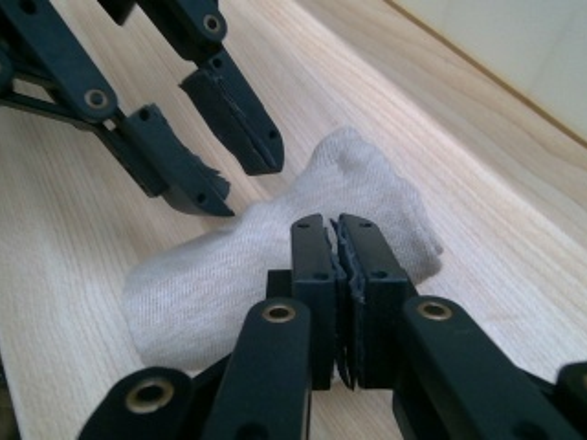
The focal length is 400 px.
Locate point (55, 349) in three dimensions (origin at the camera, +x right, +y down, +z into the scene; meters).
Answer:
(-0.084, 0.046, 0.140)

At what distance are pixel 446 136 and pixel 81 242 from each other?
164 mm

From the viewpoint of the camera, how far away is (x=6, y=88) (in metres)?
0.095

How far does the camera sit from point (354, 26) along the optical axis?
22.6 cm

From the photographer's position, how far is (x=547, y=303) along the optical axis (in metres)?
0.140

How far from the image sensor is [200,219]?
6.48 inches

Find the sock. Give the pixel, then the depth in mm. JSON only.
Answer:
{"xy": [202, 270], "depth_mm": 97}

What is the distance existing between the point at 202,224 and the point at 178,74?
0.096 metres

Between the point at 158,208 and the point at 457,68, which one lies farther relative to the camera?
the point at 457,68

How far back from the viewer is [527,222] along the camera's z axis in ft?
0.514

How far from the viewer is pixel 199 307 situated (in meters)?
0.094

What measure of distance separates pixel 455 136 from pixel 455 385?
153 mm

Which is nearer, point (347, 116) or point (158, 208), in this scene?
point (158, 208)

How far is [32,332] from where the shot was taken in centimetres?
14.3

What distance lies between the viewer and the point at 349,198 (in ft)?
0.314

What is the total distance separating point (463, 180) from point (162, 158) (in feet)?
0.404

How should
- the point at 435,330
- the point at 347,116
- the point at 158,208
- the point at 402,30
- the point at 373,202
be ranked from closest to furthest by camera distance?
1. the point at 435,330
2. the point at 373,202
3. the point at 158,208
4. the point at 347,116
5. the point at 402,30

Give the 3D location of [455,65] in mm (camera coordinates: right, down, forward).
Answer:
(84, -81, 206)
